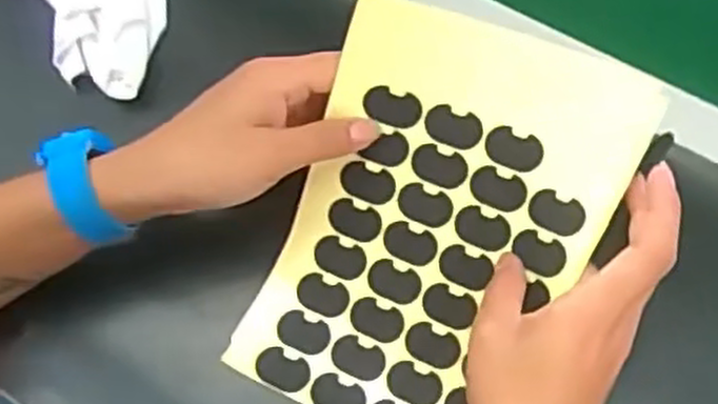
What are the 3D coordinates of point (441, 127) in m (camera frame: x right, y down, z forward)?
(0.042, -0.038, 0.421)

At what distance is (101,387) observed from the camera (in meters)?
0.451

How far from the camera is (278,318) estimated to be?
449 mm

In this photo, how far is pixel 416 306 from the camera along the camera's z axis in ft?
1.419

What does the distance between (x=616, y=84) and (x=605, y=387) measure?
0.469 feet

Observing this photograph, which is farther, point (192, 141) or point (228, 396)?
point (228, 396)

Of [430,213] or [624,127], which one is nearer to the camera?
[624,127]

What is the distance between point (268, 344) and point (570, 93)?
20.2 cm

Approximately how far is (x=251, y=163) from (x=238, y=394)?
0.135m

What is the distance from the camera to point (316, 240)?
45.2 centimetres

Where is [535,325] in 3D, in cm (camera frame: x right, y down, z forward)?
(7.7, 5.4, 35.7)

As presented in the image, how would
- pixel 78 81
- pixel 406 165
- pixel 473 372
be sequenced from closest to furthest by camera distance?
pixel 473 372 < pixel 406 165 < pixel 78 81

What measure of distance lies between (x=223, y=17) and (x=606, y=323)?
1.058 ft

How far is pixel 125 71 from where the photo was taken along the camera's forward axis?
0.508m

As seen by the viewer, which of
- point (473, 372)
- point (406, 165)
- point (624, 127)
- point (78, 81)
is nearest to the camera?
point (473, 372)

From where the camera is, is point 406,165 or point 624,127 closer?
point 624,127

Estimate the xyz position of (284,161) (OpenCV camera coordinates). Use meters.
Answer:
(-0.035, -0.019, 0.399)

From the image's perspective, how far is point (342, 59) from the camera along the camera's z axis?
414 mm

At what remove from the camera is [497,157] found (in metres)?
0.416

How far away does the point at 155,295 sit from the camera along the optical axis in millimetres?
470

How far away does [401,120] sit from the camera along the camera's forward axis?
42.3cm

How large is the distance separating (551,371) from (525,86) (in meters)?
0.140

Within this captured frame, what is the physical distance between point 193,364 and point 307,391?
70 millimetres
